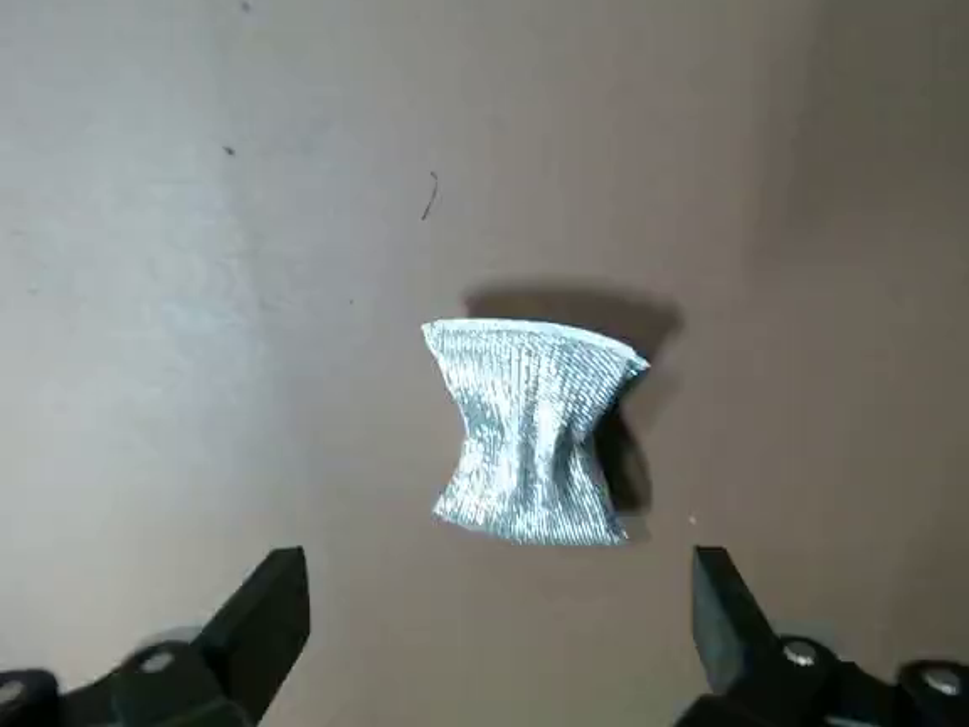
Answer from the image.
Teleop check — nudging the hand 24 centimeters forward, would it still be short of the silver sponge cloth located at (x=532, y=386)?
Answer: no
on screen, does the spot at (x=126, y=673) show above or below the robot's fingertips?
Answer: below
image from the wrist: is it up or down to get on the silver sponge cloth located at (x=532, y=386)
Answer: up
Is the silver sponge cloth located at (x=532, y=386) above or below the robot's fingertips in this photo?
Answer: above
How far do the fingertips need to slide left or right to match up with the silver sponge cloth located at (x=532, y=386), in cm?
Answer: right by 0.4 centimeters
